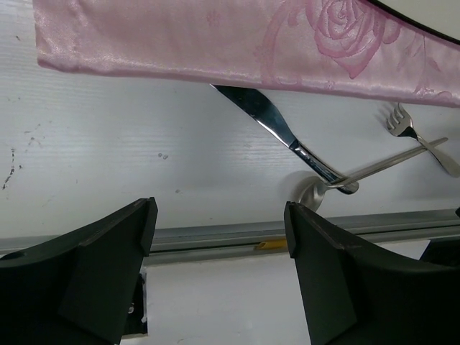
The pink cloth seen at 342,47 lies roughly 189 mm from the fingertips.
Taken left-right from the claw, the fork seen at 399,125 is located 190 mm right.
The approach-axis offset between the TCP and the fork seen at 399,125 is 156 mm.
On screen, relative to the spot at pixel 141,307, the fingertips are higher.
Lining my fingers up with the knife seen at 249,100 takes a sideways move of 22 mm right.
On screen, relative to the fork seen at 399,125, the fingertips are lower.
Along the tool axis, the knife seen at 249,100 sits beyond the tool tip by 129 mm.
